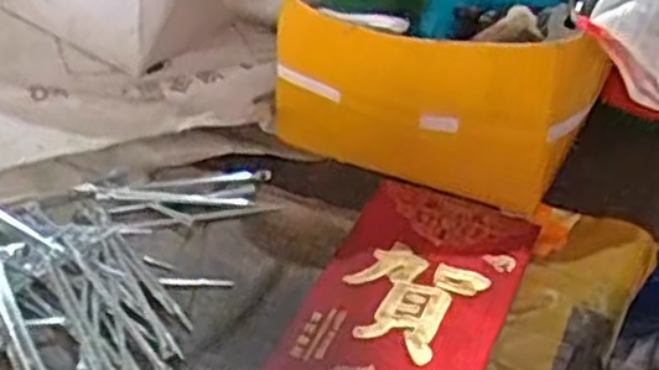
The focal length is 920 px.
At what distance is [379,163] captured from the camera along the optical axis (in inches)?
19.51

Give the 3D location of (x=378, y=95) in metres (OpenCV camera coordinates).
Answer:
(0.025, -0.045, 0.460)

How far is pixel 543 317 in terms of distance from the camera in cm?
42.4

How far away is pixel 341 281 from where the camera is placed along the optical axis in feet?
1.431

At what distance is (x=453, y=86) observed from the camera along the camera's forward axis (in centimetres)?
44.0

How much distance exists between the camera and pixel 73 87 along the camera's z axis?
1.766 ft

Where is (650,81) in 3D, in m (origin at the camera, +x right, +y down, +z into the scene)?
(0.157, -0.051, 0.444)

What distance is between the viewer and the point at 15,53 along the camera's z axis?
22.50 inches

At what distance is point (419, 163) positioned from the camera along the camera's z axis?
0.485 meters

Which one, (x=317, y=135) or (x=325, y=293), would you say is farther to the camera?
(x=317, y=135)

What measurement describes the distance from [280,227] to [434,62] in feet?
0.371

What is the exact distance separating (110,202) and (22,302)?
7.2 centimetres

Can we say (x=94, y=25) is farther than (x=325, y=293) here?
Yes

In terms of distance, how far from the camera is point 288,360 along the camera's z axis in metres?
0.398

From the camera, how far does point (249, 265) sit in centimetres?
44.6

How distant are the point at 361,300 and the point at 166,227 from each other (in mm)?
106

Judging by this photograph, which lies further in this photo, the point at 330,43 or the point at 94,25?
the point at 94,25

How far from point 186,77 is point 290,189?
0.360ft

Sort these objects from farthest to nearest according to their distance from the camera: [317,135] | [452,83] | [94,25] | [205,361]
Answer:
[94,25], [317,135], [452,83], [205,361]

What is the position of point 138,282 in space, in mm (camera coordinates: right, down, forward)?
(-87, 45, 424)

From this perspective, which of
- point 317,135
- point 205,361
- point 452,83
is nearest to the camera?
point 205,361

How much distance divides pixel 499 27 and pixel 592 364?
6.50 inches
